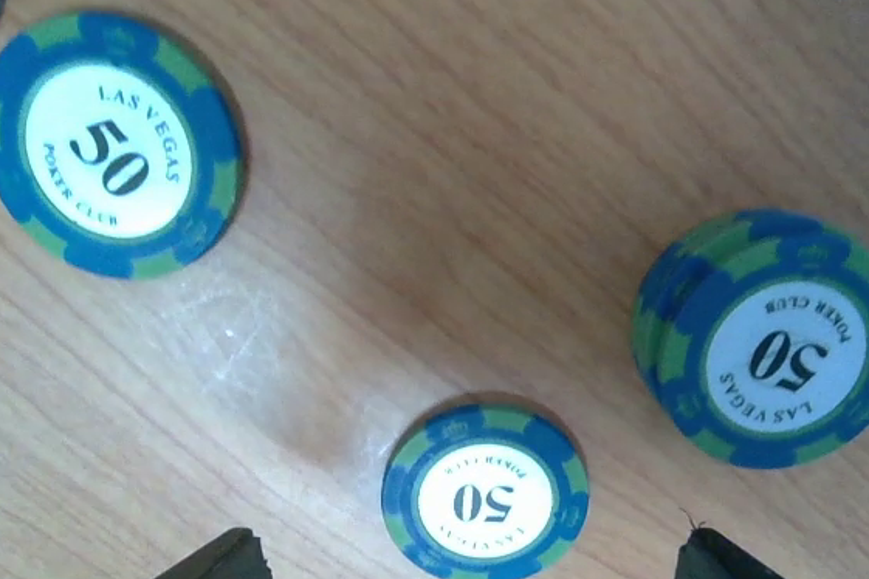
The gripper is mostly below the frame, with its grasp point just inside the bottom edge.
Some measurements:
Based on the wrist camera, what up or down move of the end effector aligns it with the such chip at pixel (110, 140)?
0.060 m up

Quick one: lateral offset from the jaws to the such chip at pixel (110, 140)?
0.056 m left

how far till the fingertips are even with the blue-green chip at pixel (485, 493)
approx. 0.021 m

